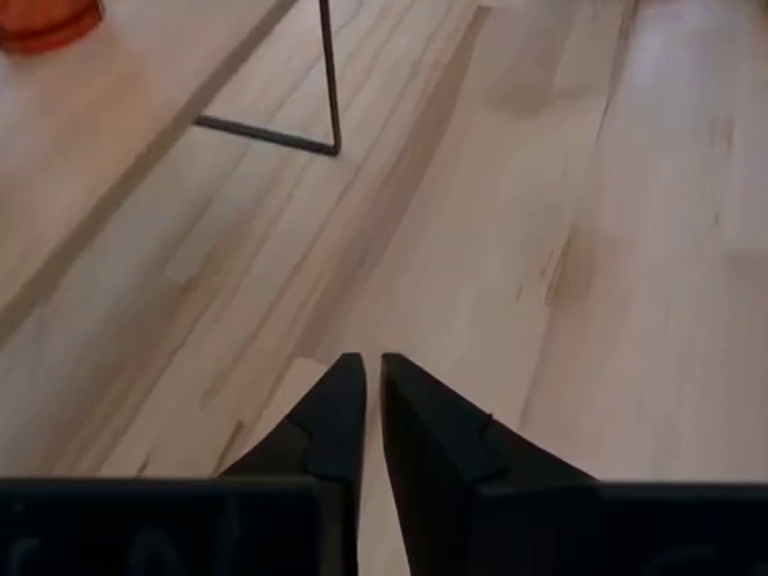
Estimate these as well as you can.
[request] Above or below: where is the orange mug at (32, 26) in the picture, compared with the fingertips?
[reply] above
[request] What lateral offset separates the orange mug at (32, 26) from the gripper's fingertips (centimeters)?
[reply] 15.8 cm to the left
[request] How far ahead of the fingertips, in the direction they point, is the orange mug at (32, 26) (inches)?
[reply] 7.4 in
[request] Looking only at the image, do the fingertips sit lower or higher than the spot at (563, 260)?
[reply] lower
